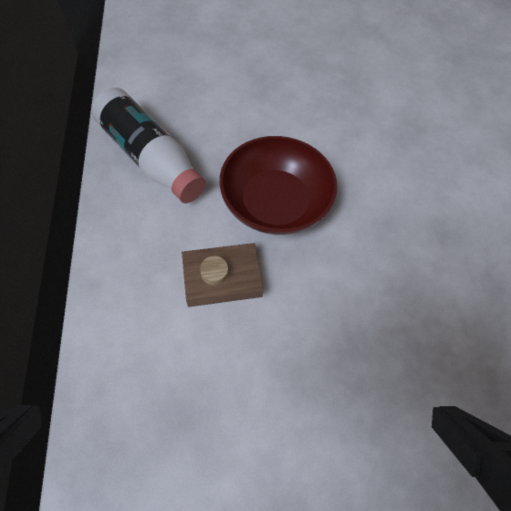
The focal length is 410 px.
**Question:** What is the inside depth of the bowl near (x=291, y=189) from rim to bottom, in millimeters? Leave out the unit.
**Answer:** 25

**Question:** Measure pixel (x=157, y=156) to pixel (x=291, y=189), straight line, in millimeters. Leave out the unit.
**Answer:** 131

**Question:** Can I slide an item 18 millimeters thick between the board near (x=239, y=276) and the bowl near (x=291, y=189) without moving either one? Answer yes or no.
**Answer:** No

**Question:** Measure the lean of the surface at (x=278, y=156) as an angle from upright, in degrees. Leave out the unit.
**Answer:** 46

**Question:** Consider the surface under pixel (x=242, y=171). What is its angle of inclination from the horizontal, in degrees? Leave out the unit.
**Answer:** 41

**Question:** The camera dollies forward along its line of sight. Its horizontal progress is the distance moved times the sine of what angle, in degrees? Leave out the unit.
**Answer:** 27

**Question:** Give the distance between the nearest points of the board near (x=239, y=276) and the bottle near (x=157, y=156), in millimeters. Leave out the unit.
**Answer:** 50

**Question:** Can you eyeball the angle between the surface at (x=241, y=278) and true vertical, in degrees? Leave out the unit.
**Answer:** 90

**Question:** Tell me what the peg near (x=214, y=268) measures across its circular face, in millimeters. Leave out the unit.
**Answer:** 23

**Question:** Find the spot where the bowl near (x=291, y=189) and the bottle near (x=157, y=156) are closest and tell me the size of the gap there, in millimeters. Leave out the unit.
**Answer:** 13

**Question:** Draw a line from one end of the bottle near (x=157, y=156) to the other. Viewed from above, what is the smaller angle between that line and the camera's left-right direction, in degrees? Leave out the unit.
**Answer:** 48

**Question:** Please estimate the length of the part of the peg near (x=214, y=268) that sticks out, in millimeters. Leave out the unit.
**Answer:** 9

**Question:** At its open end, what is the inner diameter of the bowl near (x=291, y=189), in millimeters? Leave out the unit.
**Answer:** 103

